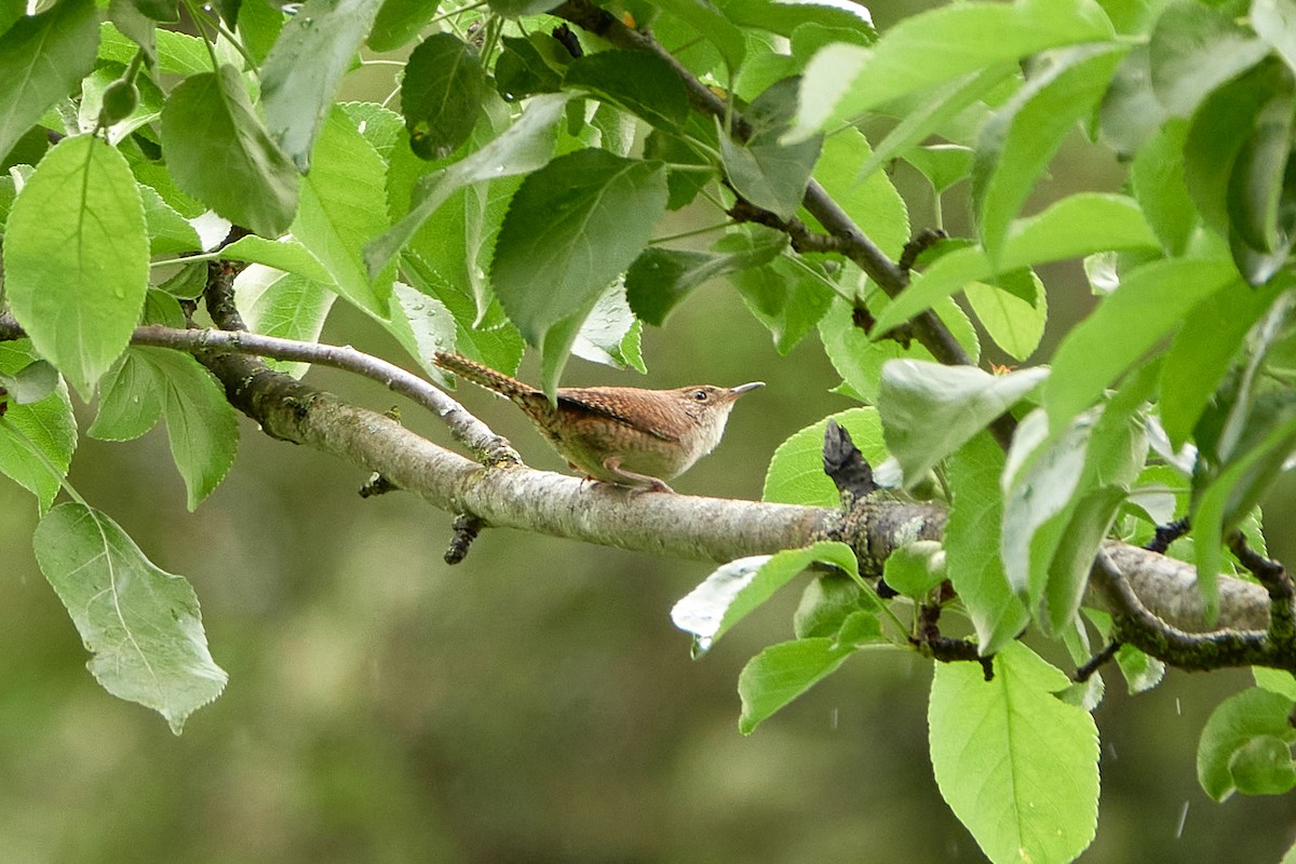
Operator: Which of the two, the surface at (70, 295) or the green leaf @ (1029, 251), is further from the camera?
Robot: surface at (70, 295)
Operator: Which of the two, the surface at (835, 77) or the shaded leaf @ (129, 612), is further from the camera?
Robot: shaded leaf @ (129, 612)
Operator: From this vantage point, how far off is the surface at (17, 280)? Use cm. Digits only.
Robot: 70.7
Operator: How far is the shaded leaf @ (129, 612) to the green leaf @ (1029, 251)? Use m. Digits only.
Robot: 0.424
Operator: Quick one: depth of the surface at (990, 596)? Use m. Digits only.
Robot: 0.684
